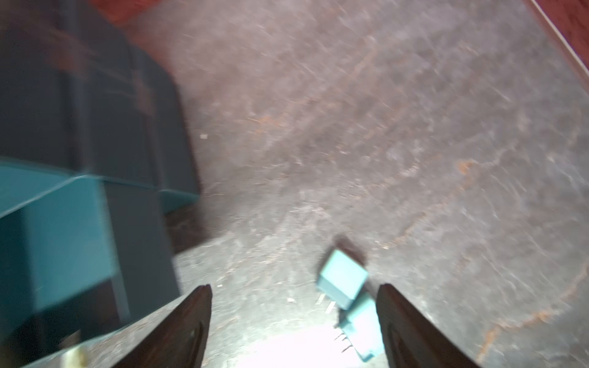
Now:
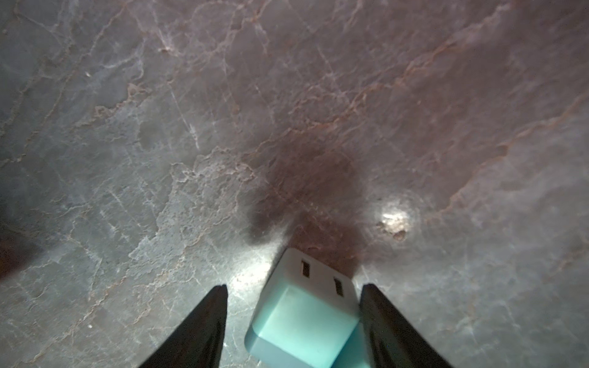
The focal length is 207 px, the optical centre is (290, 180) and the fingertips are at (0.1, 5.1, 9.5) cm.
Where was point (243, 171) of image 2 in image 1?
[319, 210]
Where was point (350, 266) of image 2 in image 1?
[363, 260]
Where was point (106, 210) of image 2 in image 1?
[253, 221]
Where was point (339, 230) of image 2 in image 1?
[359, 242]
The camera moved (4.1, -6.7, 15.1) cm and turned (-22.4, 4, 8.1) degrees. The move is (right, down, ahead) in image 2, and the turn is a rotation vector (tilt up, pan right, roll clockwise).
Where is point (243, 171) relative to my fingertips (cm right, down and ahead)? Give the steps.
Same point in image 1: (319, 210)
Lens distortion: small
With the camera's turn undone = (319, 210) rotated by (22.4, -4, -8.1) degrees = (303, 125)
Disparity in x = 303 − 243 = 60 px
Pixels from centre = 303 − 290 = 13 px
Depth = (focal length × move right − pixels from centre × move ahead) ÷ disparity = (207 × 4.1 − 13 × 15.1) ÷ 60 = (848.7 − 196.3) ÷ 60 = 652.4 ÷ 60 = 10.9 cm
Right of the camera = (x − centre x) × depth ÷ focal length = (243 − 290) × 10.9 ÷ 207 = -2.5 cm
Down from the camera = (y − centre y) × depth ÷ focal length = (171 − 180) × 10.9 ÷ 207 = -0.5 cm
From the fingertips = (right, down, depth) − fingertips = (-2.5, -0.5, 10.9) − (0.1, 5.1, 9.5) = (-2.6, -5.6, 1.4) cm
Between the fingers? no
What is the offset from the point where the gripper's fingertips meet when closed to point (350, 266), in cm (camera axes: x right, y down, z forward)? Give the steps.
Same point in image 1: (363, 260)
Lens distortion: small
With the camera's turn undone = (363, 260) rotated by (22.4, -4, -8.1) degrees = (347, 166)
Disparity in y = 166 − 266 = -100 px
Pixels from centre = 166 − 180 = -14 px
Depth = (focal length × move down − pixels from centre × move ahead) ÷ disparity = (207 × (-6.7) − (-14) × 15.1) ÷ (-100) = (-1386.9 − (-211.4)) ÷ (-100) = -1175.5 ÷ (-100) = 11.8 cm
Right of the camera ≈ 3.4 cm
Down from the camera ≈ 4.6 cm
From the fingertips = (right, down, depth) − fingertips = (3.4, 4.6, 11.8) − (0.1, 5.1, 9.5) = (3.3, -0.5, 2.3) cm
Between the fingers? no
